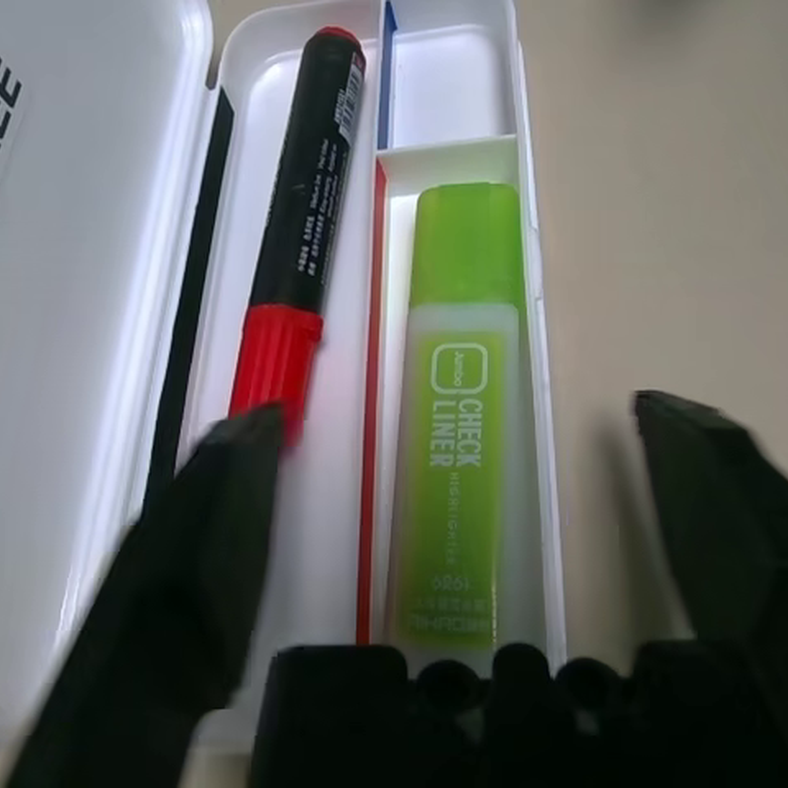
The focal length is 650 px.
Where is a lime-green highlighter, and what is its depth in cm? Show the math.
Position in the image: (458, 488)
Edge pixels: (401, 421), (521, 429)
Size in the image = sqrt((521 - 401)**2 + (429 - 421)**2) = 120 px
True size ~ 2.5 cm
Distance from the camera = focal length * true size / size in the image = 650 * 2.5 / 120 = 13.5 cm
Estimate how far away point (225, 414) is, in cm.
15.1
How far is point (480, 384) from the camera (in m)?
0.133
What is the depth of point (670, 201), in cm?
16.1
